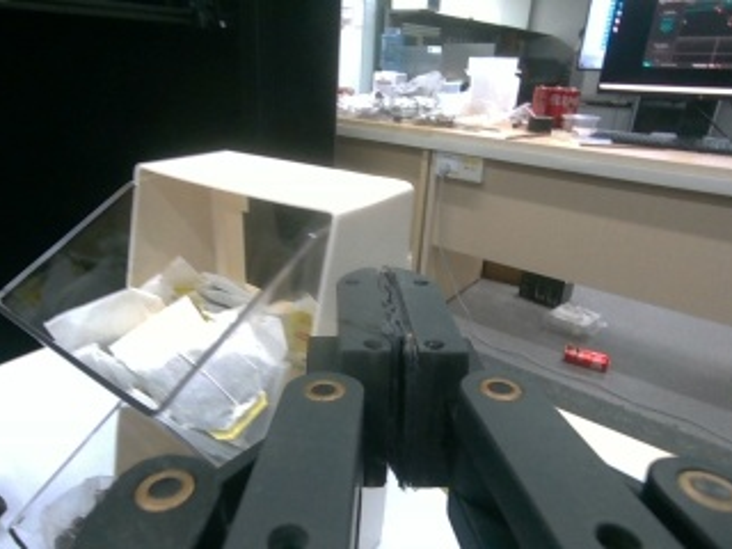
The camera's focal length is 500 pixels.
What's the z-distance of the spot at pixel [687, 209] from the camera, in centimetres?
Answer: Its depth is about 136.0 centimetres.
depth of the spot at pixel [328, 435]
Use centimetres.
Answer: Close to 6.2 centimetres.
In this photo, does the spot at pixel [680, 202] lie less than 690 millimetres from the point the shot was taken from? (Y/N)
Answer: N
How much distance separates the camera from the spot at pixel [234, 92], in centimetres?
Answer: It's about 144.8 centimetres away.
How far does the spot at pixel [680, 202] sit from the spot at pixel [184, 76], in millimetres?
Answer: Around 1365 millimetres.
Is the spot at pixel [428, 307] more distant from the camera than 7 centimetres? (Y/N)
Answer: Y
